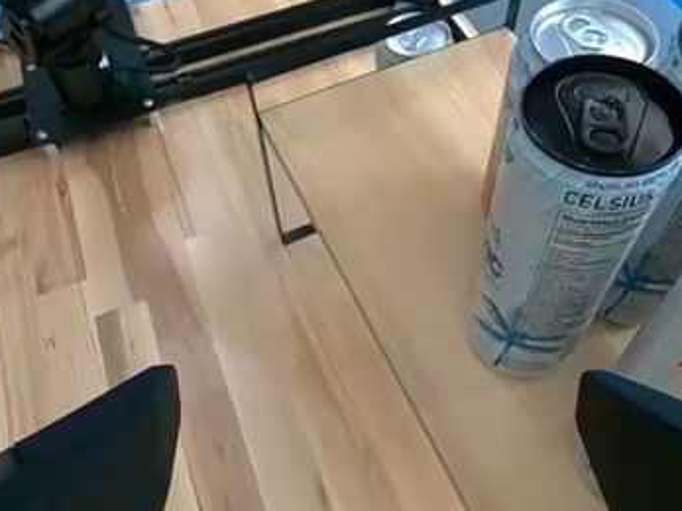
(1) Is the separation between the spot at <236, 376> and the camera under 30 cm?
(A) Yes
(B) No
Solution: (B) No
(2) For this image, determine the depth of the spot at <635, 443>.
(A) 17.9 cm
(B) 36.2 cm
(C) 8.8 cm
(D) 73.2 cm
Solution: (C) 8.8 cm
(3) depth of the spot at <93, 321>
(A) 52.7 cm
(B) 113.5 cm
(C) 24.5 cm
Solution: (A) 52.7 cm
